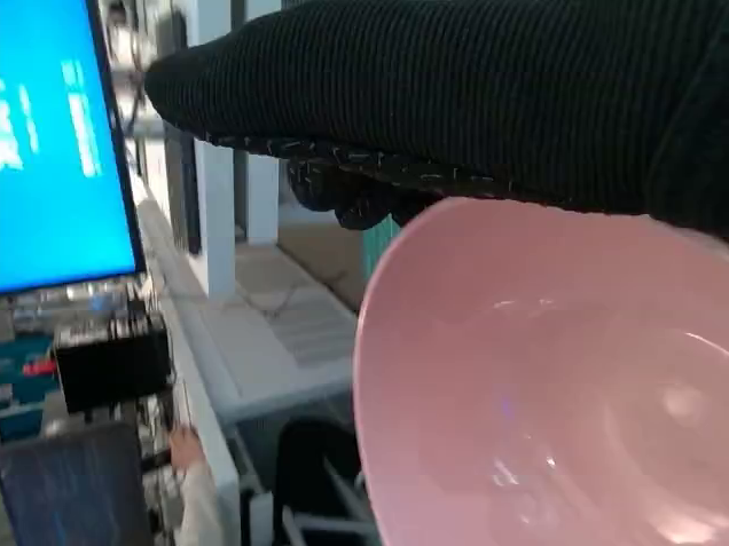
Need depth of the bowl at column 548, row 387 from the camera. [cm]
~16.1 centimeters

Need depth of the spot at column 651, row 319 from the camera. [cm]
~12.9 centimeters

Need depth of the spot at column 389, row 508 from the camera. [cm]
~15.9 centimeters

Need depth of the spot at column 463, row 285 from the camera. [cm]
~14.7 centimeters

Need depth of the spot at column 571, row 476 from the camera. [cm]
~15.6 centimeters

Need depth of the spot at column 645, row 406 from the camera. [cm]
~13.9 centimeters

